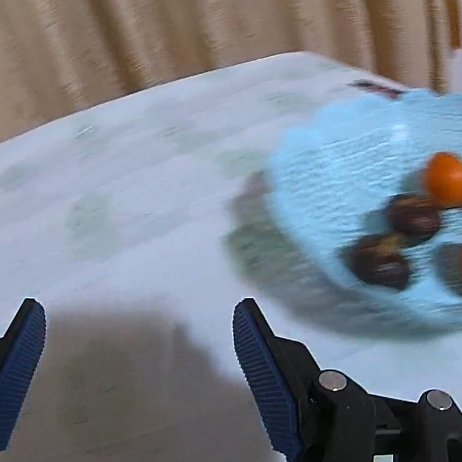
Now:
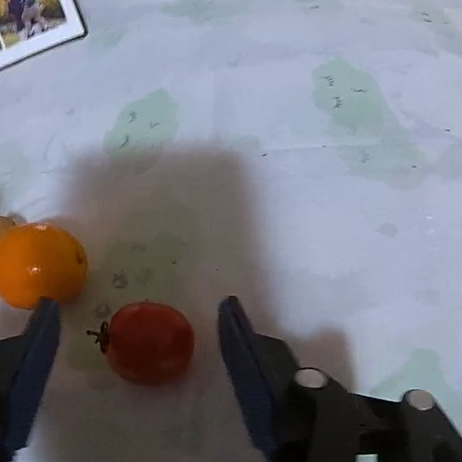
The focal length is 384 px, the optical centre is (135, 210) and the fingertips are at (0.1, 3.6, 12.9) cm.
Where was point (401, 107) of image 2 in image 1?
[120, 211]
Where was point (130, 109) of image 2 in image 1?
out of view
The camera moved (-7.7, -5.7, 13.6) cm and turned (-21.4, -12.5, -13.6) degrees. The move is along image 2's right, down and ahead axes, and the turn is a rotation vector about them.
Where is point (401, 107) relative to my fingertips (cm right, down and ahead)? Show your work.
Match in image 1: (120, 211)
Lens distortion: too large to triangulate
Depth by eye: about 17.2 cm
Right of the camera: about 14.9 cm
Down from the camera: about -5.8 cm
Offset = (right, down, depth) - fingertips = (14.9, -5.8, 17.2) - (0.1, 3.6, 12.9) = (14.8, -9.4, 4.3) cm
Between the fingers? no
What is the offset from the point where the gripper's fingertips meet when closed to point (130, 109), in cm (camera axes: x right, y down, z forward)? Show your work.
Match in image 1: out of view, so can't triangulate
Depth by eye: about 23.6 cm
Right of the camera = (x - centre x) * depth / focal length = (130 - 135) * 23.6 / 384 = -0.3 cm
Down from the camera = (y - centre y) * depth / focal length = (109 - 210) * 23.6 / 384 = -6.2 cm
Offset = (right, down, depth) - fingertips = (-0.3, -6.2, 23.6) - (0.1, 3.6, 12.9) = (-0.4, -9.8, 10.7) cm
Between the fingers? no
